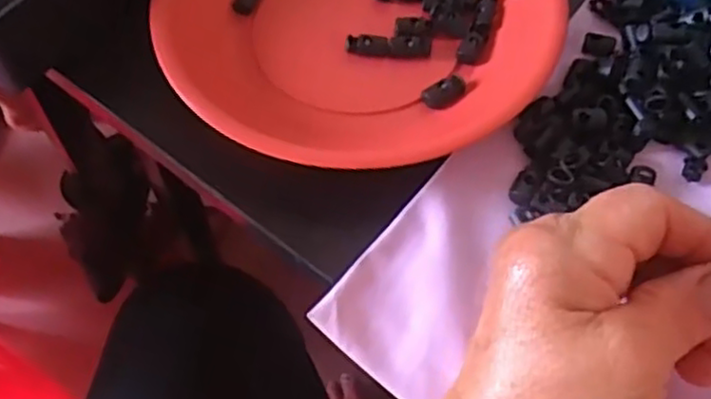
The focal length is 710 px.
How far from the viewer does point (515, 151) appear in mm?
324

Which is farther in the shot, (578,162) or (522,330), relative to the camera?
(578,162)

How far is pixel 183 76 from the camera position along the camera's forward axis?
0.321 metres

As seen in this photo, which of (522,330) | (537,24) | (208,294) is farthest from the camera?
(208,294)

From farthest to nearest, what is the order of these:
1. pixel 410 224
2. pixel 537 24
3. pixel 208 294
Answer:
pixel 208 294
pixel 537 24
pixel 410 224

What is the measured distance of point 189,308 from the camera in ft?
1.822

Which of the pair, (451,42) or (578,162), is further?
(451,42)

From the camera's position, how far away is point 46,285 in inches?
46.62

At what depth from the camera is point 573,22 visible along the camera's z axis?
0.365 m

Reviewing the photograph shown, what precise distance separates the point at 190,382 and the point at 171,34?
1.010 feet

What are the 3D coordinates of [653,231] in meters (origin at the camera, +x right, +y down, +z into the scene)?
(0.093, 0.010, 0.227)

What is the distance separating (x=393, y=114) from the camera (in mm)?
337

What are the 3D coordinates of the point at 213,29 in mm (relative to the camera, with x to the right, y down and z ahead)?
(-71, -84, 351)

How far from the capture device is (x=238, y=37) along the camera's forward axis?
1.165 feet

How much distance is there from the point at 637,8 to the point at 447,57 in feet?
0.314

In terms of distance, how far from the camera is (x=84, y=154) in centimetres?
79.0

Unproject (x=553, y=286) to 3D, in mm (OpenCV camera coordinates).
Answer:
(56, 25, 205)

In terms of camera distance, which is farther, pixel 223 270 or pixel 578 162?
pixel 223 270

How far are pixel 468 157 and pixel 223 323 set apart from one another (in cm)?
31.5

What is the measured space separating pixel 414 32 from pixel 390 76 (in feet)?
0.085

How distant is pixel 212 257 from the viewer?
56.9cm

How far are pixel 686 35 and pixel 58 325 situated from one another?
1107 millimetres

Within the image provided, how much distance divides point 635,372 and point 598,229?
0.044 meters
